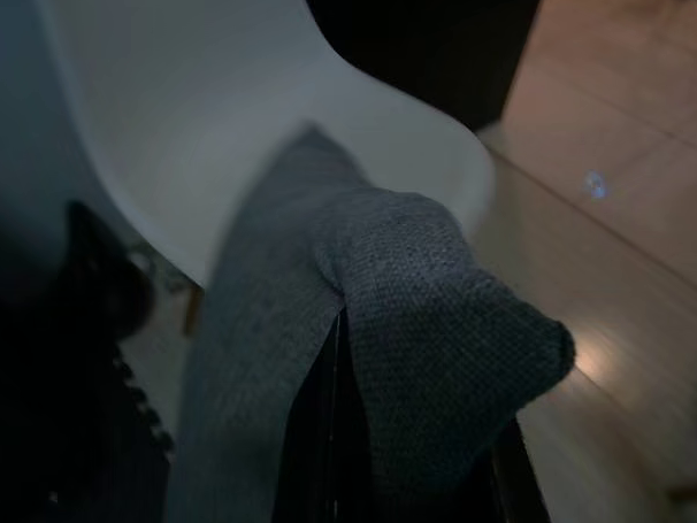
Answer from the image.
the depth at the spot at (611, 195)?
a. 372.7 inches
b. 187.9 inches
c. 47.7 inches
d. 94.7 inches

c

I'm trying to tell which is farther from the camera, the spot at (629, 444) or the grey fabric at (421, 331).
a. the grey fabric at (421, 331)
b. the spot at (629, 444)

b

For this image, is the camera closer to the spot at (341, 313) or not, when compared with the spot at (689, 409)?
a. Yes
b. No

a

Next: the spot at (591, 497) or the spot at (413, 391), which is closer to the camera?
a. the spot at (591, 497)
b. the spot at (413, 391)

b

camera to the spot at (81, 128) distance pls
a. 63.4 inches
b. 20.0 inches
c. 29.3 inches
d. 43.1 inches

b

